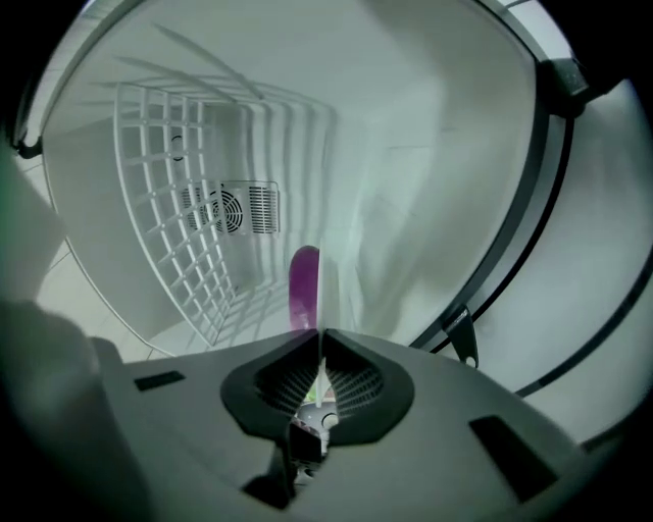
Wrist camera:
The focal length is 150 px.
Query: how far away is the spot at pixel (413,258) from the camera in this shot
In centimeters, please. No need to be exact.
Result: 12 centimeters
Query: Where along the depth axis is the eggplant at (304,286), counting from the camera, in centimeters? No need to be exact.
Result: 15 centimeters
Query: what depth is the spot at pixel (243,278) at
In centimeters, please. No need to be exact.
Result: 34 centimeters
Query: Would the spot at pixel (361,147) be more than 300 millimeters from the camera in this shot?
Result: No
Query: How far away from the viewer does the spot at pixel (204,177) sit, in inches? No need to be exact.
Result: 7 inches
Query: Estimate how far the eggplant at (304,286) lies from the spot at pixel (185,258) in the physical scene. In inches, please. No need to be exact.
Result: 13 inches
